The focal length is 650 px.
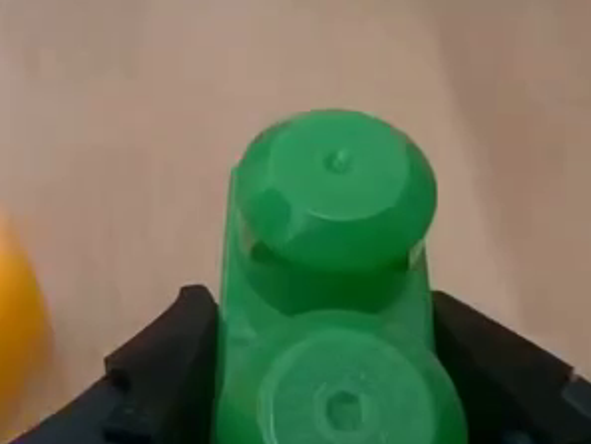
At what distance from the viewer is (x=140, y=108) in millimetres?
201

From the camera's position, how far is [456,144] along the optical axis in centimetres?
21.6

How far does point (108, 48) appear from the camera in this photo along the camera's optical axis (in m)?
0.22

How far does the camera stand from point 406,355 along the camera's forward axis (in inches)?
2.80

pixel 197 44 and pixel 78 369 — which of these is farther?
pixel 197 44

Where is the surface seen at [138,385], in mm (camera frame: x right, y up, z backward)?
(-18, -18, -71)

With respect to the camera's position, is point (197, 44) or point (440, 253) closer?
point (440, 253)

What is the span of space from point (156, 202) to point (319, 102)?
6.9cm

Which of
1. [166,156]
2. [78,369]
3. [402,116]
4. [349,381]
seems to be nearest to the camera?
[349,381]

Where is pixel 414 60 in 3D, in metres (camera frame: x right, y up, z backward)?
(0.043, 0.059, -0.240)

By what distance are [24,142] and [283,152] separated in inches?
4.99

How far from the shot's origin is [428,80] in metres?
0.23

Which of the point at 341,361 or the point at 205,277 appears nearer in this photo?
the point at 341,361

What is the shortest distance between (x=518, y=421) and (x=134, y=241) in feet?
0.40

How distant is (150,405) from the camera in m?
0.07

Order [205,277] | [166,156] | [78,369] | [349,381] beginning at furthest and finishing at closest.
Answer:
[166,156] > [205,277] > [78,369] > [349,381]

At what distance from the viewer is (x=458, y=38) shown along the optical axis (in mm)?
254

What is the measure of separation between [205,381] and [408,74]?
0.18 m

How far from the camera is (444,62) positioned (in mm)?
242

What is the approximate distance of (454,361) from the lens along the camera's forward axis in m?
0.09

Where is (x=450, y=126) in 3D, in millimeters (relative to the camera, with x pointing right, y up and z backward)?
(52, 32, -220)

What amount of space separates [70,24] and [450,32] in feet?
0.47
